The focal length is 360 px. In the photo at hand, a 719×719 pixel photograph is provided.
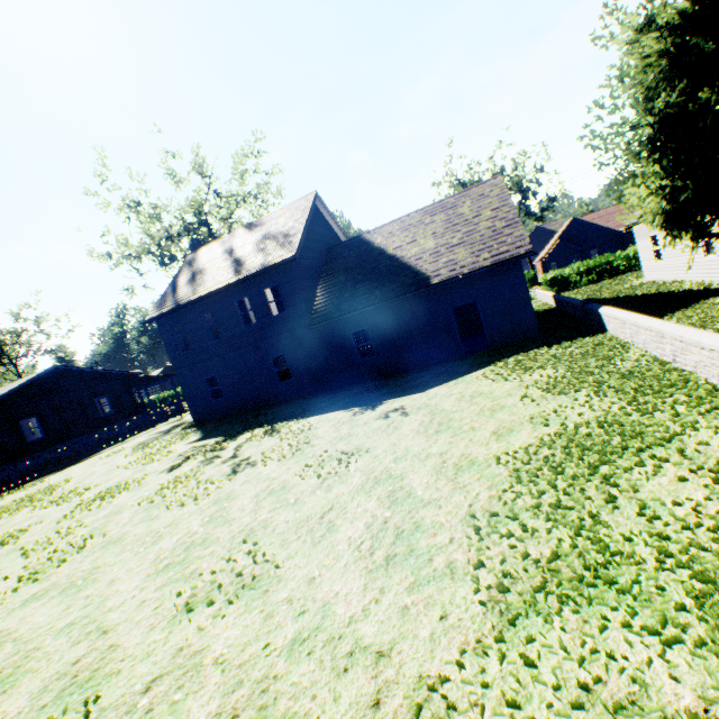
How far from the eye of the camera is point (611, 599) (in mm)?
3014

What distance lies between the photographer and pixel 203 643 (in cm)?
399

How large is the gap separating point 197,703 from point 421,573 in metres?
2.41

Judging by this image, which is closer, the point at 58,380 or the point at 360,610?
the point at 360,610

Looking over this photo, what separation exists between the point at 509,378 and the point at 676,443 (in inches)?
220

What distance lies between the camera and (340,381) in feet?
60.7

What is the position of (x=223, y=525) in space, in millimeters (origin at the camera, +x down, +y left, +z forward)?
(3137, 2584, 6805)

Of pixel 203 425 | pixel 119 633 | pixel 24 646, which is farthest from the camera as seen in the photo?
pixel 203 425

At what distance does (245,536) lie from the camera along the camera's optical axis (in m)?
6.09

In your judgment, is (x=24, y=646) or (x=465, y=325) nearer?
(x=24, y=646)

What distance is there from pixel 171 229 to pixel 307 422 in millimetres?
32107

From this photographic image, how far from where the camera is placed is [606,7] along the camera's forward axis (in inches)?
333

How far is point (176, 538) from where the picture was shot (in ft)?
22.5

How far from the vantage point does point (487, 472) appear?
5652 mm

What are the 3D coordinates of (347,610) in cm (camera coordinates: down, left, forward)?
(265, 12, 380)

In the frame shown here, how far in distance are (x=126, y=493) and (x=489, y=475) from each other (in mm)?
11165

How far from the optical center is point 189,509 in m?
8.17

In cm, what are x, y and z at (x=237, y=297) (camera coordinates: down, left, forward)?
(-340, 665, 1962)

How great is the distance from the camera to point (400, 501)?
18.4 feet

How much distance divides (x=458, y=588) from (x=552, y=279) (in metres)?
32.3

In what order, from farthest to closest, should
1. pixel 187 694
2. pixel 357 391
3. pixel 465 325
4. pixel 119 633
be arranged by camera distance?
pixel 465 325, pixel 357 391, pixel 119 633, pixel 187 694

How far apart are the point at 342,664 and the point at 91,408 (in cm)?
3297

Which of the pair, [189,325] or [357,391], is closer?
[357,391]
